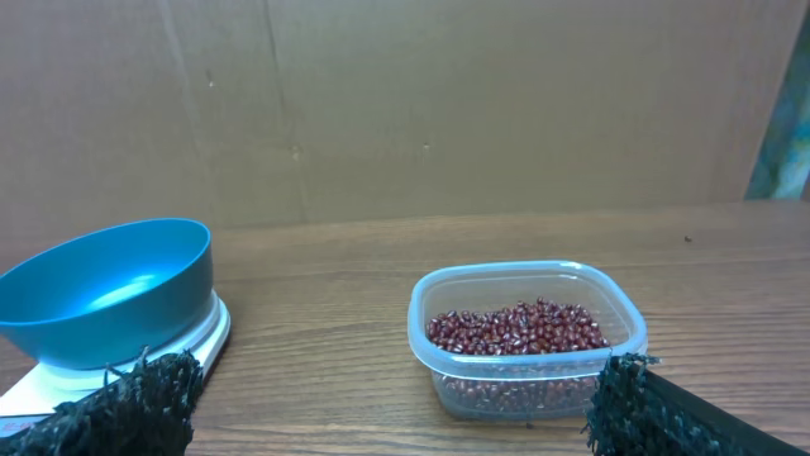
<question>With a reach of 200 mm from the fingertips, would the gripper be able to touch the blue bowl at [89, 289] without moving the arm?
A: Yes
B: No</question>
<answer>B</answer>
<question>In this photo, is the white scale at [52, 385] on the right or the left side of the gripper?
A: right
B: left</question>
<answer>B</answer>
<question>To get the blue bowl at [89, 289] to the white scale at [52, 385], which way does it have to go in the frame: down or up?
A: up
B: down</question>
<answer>B</answer>
